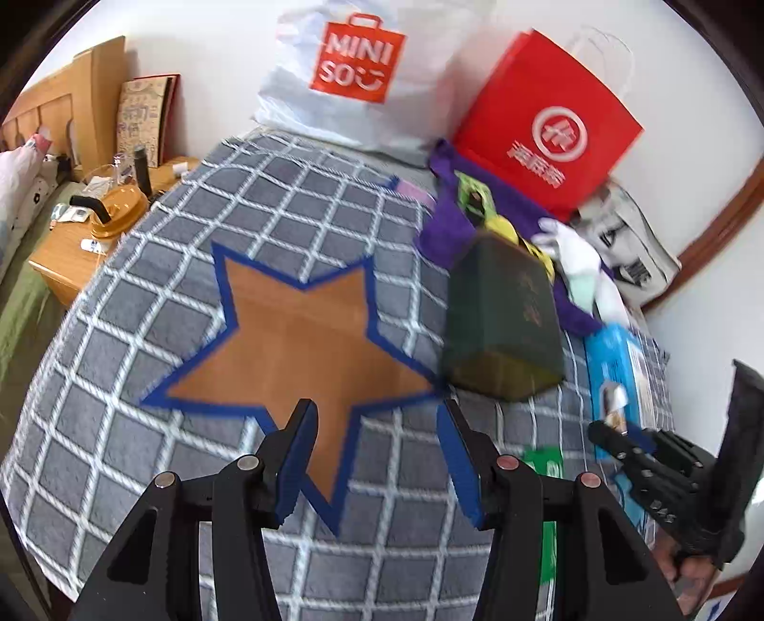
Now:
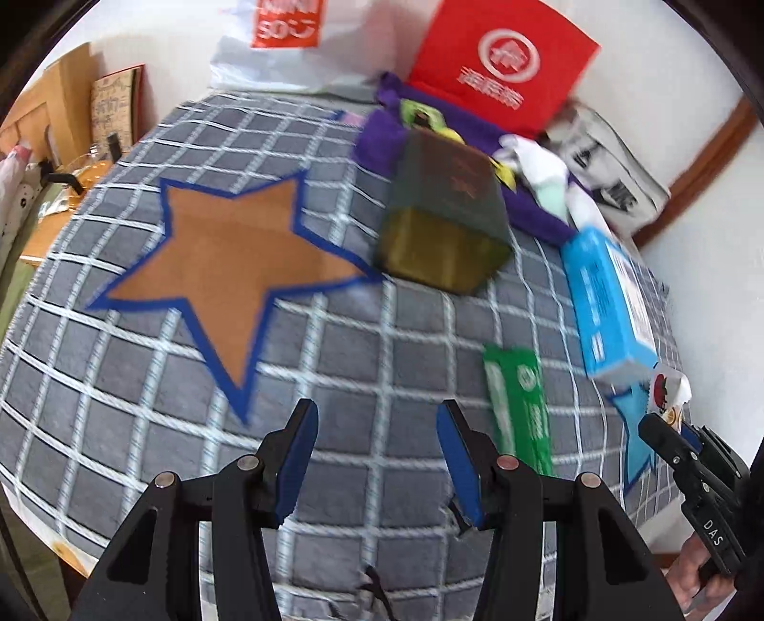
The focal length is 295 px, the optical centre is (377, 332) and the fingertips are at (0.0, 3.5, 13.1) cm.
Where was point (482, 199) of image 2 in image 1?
[545, 327]
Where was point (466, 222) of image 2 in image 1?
[533, 356]
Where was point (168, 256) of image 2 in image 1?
[235, 351]
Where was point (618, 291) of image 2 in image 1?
[632, 388]
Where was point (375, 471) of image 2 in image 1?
[440, 560]
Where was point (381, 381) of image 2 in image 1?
[449, 490]
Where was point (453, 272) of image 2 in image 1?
[503, 380]
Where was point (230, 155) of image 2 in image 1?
[288, 222]
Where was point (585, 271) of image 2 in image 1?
[605, 366]
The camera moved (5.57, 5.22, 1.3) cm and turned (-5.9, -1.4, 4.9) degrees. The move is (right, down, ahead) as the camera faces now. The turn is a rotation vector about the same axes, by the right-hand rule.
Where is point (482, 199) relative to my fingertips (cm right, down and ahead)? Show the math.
In image 1: (545, 327)
Lens distortion: too large to triangulate
Depth: about 16.7 cm
Right of the camera: about 6.7 cm
Down from the camera: about -8.5 cm
From the fingertips = (right, down, depth) - fingertips = (6.7, -8.5, 16.7) - (0.0, 3.5, 13.1) = (6.7, -12.0, 3.6) cm
Between the fingers? no
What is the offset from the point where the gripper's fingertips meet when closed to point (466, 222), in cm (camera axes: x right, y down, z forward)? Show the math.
In image 1: (533, 356)
Lens distortion: too large to triangulate
Depth: about 15.2 cm
Right of the camera: about 5.0 cm
Down from the camera: about -6.2 cm
From the fingertips = (right, down, depth) - fingertips = (5.0, -6.2, 15.2) - (0.0, 3.5, 13.1) = (5.0, -9.7, 2.1) cm
Between the fingers? no
